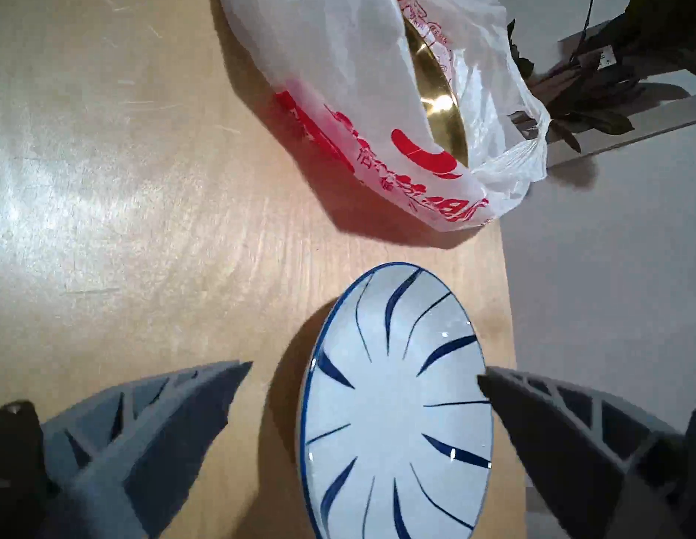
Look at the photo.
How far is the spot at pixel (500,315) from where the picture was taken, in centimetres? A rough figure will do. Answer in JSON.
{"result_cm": 45}
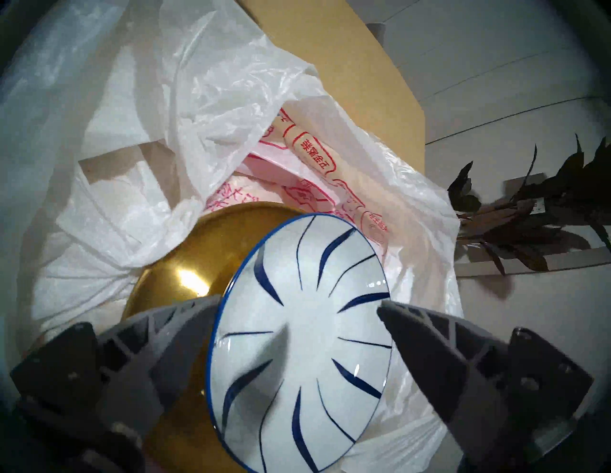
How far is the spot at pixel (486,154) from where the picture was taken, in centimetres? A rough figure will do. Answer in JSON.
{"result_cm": 147}
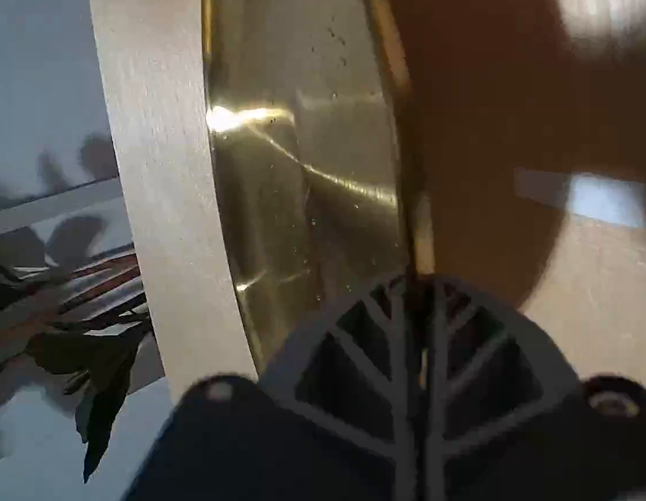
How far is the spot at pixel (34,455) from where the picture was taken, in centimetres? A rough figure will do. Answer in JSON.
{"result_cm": 143}
